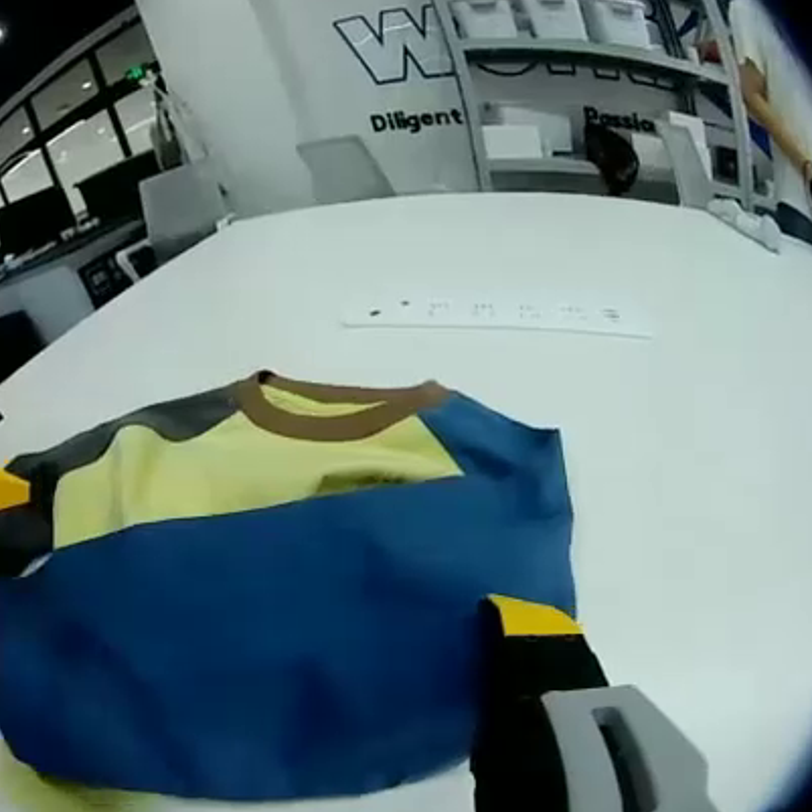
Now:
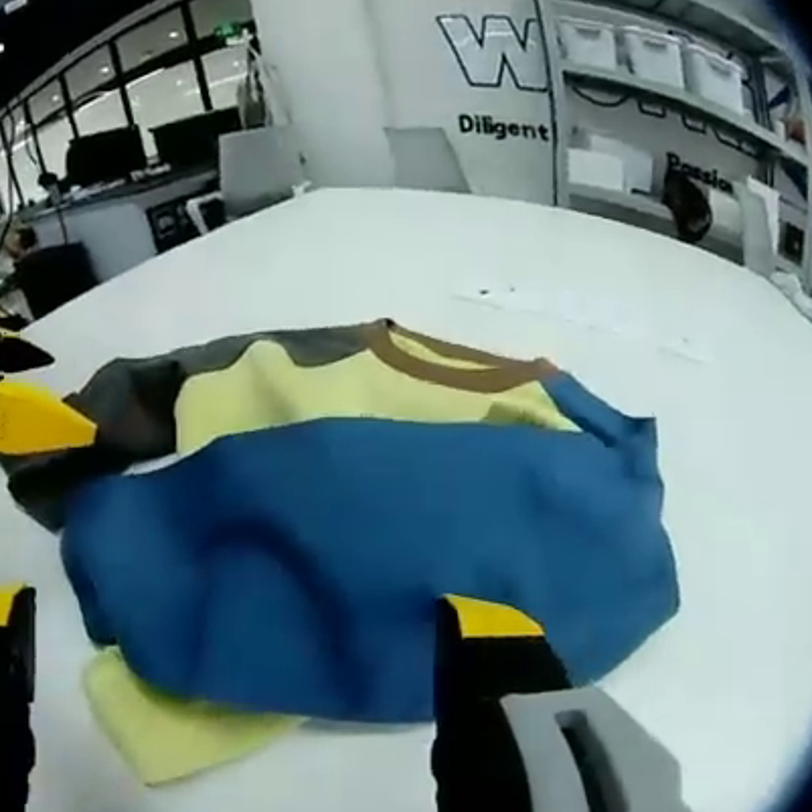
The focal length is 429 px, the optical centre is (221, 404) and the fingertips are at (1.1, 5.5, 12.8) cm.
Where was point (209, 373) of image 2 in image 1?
[80, 468]
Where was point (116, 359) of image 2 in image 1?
[18, 456]
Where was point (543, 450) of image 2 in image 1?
[390, 516]
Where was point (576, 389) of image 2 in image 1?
[467, 411]
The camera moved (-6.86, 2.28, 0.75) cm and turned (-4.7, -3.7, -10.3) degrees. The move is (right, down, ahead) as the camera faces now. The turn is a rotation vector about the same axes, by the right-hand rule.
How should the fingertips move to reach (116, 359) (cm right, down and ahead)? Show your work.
In image 1: (18, 456)
Lens distortion: too large to triangulate
Depth by eye ≈ 34.7 cm
Right of the camera ≈ -8.8 cm
Down from the camera ≈ -3.7 cm
Offset = (right, down, depth) − fingertips = (-8.8, -3.7, 34.7) − (1.1, 5.5, 12.8) = (-9.9, -9.2, 21.9) cm
Would the fingertips close on that exact spot? no
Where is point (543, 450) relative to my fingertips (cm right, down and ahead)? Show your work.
In image 1: (390, 516)
Lens distortion: too large to triangulate
Depth by eye ≈ 14.2 cm
Right of the camera ≈ 13.5 cm
Down from the camera ≈ 1.9 cm
Offset = (right, down, depth) − fingertips = (13.5, 1.9, 14.2) − (1.1, 5.5, 12.8) = (12.4, -3.6, 1.4) cm
Would the fingertips close on that exact spot? no
